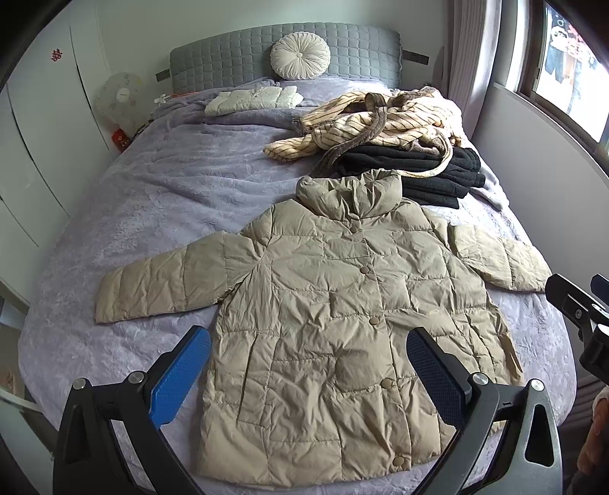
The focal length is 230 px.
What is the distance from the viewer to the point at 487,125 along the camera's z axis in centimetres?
101.8

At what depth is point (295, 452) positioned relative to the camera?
0.881 feet

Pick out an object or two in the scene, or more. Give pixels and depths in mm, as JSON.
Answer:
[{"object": "striped cream robe", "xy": [380, 122], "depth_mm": 590}, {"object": "white folded garment", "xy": [251, 99], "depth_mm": 886}, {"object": "lavender bed", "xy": [160, 198], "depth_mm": 634}, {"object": "beige quilted puffer jacket", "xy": [335, 304], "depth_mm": 447}]

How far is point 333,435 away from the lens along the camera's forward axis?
29.5 cm

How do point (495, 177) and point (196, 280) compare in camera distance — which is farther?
point (495, 177)

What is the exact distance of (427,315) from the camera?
0.418m

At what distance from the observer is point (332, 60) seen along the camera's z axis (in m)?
1.170

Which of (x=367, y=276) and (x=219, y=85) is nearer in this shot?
(x=367, y=276)

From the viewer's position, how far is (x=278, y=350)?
1.301 ft

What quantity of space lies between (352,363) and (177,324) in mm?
352

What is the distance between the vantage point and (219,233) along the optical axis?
546mm

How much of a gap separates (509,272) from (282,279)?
0.573 meters

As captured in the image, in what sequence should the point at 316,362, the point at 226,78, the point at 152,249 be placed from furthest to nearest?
the point at 226,78 → the point at 152,249 → the point at 316,362

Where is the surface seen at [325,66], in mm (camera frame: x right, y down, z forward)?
(102, -1162, 1063)

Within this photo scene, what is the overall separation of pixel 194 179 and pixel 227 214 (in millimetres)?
226

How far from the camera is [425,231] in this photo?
1.765ft

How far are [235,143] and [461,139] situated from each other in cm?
89.0

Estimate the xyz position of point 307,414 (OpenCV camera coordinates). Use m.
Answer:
(-0.002, 0.252, 0.320)
